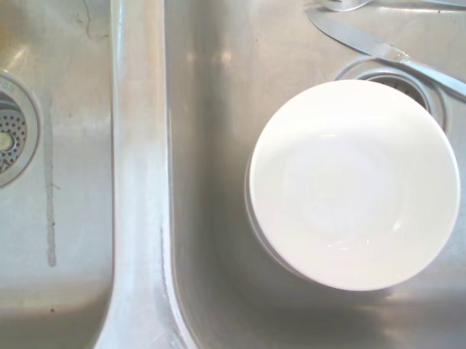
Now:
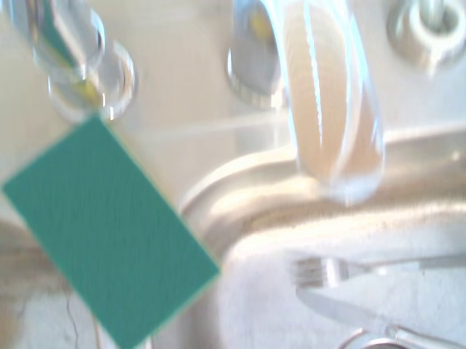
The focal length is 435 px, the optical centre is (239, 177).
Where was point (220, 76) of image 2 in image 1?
out of view
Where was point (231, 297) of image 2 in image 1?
[242, 4]
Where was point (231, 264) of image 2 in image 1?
out of view
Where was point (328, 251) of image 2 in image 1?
out of view
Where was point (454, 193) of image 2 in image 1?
out of view
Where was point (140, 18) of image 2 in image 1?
out of view
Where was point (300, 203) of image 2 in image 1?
out of view
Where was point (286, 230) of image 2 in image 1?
out of view
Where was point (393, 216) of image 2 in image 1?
out of view
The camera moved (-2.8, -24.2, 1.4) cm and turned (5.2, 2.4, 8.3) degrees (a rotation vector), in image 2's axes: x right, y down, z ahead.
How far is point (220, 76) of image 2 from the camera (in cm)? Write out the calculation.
Same point in image 1: out of view, so can't triangulate
Depth by eye ≈ 29.6 cm
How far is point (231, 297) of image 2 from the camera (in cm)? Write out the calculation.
Same point in image 1: (242, 4)
Lens distortion: small
With the camera's turn undone = (242, 4) rotated by (-5.2, -2.4, -8.3) degrees = (203, 50)
Shift in y = 50 - 297 = -247 px
Pixels from centre = 50 - 177 = -127 px
Depth = (focal length × move down - pixels from centre × move ahead) / shift = (435 × (-24.2) - (-127) × 1.4) / (-247) = (-10527 - (-177.8)) / (-247) = -10349.2 / (-247) = 41.9 cm
